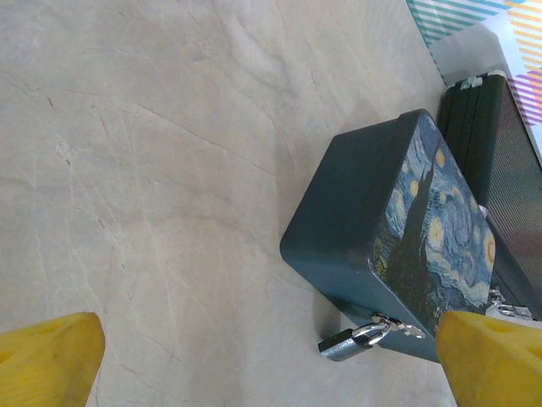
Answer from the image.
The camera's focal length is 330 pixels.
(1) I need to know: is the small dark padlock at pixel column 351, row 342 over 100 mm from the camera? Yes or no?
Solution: Yes
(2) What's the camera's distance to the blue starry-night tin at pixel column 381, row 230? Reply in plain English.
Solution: About 184 mm from the camera.
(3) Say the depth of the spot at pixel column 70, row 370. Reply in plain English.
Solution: It's 79 mm away.
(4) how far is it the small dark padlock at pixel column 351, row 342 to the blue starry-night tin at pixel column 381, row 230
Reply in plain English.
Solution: Best guess: 98 mm.
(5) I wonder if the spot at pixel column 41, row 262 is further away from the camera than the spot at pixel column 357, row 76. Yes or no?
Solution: No
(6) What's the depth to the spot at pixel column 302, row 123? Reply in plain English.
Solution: Maybe 258 mm.
